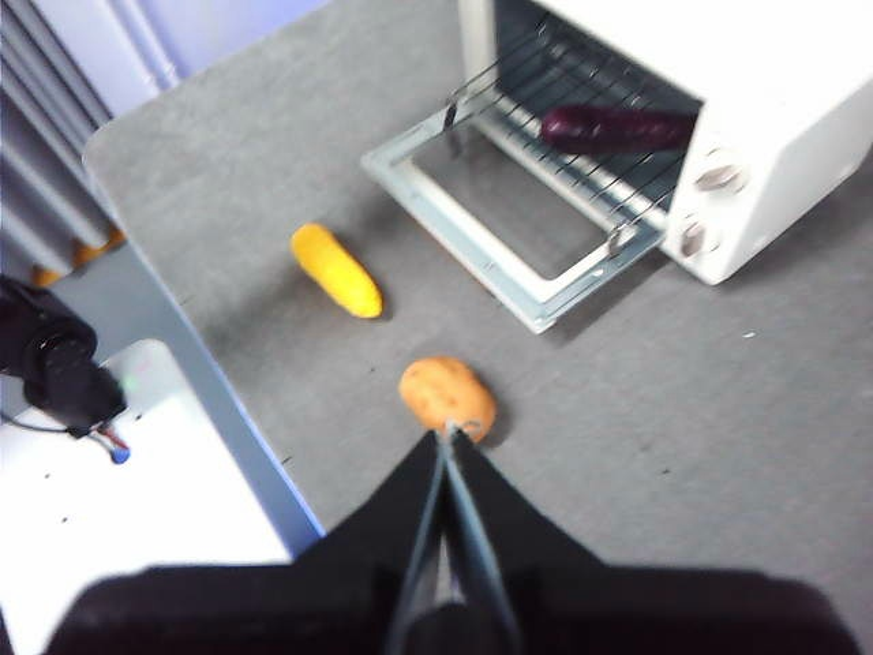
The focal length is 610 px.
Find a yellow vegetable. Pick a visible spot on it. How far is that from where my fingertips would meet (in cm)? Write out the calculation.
Where the fingertips would meet: pixel (447, 444), depth ≈ 13.4 cm
Yellow vegetable: pixel (317, 249), depth ≈ 63.4 cm
Ahead = object depth - fingertip depth = 63.4 - 13.4 = 50.0 cm
Right of the fingertips ≈ -13.5 cm
Down from the fingertips ≈ -10.5 cm
Distance = √(ahead² + right² + down²) = √(50.0² + (-13.5)² + (-10.5)²) = 52.8 cm
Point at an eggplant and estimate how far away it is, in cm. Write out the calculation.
Position in the image: (574, 128)
Opposite edges: (617, 108), (617, 152)
Size in the image = 152 - 108 = 44 px
Actual size ≈ 3.8 cm
Distance from the camera = focal length · actual size / size in the image = 610 · 3.8 / 44 = 52.7 cm
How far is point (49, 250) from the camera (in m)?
1.573
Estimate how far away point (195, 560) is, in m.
0.522
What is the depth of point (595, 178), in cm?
62.9
